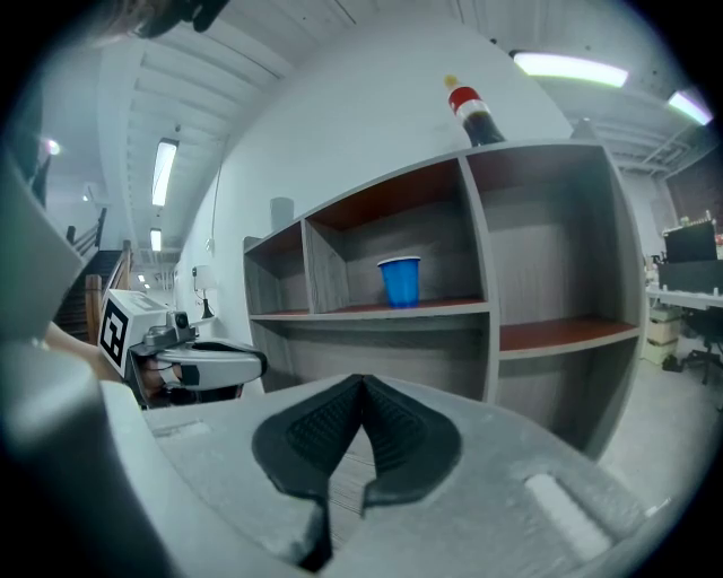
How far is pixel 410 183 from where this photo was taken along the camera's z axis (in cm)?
25.4

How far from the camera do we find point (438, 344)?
333 mm

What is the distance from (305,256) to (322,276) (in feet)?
0.185

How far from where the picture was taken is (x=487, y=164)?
0.189 metres

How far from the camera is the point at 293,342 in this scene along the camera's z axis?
574 millimetres

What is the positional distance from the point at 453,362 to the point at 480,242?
25.4 cm

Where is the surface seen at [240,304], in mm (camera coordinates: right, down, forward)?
(-671, 82, 813)

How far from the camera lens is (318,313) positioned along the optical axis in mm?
339

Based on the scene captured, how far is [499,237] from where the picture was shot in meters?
0.266

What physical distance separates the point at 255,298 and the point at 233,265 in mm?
555

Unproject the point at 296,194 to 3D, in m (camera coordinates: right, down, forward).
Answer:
(-0.237, -0.339, 0.542)

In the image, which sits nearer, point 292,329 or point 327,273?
point 327,273

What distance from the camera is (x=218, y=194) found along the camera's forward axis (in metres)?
1.091

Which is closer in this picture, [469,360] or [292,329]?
[469,360]

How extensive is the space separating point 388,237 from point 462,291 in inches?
7.94

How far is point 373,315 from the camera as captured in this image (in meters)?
0.265

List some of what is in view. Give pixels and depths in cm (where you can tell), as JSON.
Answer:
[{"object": "cup", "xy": [401, 279], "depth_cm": 26.2}, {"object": "cola bottle", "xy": [475, 112]}]

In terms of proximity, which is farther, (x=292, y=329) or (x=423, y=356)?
(x=292, y=329)
